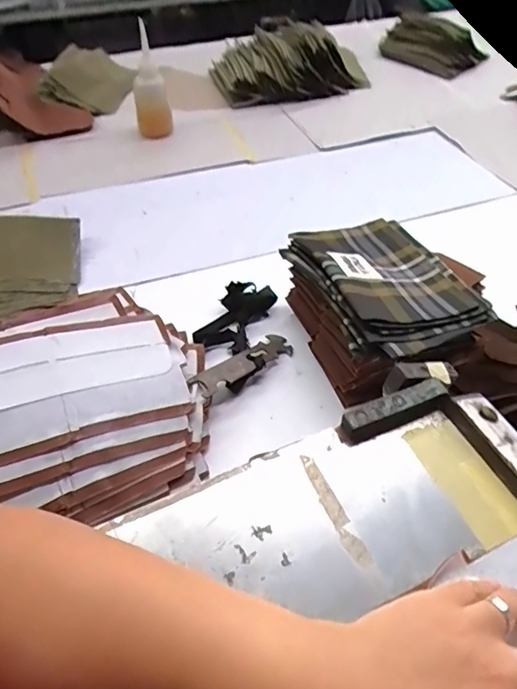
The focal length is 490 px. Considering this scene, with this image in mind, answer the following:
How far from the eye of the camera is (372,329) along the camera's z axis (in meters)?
0.42

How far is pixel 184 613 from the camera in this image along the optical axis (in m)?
0.22

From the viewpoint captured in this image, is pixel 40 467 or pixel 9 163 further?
pixel 9 163

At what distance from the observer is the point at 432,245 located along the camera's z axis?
670 millimetres

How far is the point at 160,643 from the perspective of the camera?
0.679 feet

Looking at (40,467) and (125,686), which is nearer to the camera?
(125,686)

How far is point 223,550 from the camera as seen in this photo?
0.972 ft

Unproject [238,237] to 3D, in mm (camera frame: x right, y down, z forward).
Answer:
(-33, -172, 783)

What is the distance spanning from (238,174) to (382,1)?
0.91 meters

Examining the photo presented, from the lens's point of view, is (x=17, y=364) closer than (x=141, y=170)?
Yes

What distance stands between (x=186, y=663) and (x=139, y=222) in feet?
2.12

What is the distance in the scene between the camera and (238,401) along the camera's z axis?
0.53 m

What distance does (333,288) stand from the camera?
47.0cm

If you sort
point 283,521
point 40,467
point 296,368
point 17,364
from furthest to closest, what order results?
point 296,368 → point 17,364 → point 40,467 → point 283,521

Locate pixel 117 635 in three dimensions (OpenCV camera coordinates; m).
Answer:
(-0.060, 0.125, 0.210)

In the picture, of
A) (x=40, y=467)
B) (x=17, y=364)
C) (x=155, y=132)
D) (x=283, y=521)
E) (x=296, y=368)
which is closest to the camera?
(x=283, y=521)

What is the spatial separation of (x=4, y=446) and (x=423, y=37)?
1156 mm

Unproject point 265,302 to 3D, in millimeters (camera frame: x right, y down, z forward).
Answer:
(9, -53, 612)

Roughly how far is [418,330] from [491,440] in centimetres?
13.5

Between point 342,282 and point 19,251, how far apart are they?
45.2cm

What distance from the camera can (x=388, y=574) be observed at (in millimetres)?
288

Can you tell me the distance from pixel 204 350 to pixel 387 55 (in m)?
0.89

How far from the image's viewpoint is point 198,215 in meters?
0.77
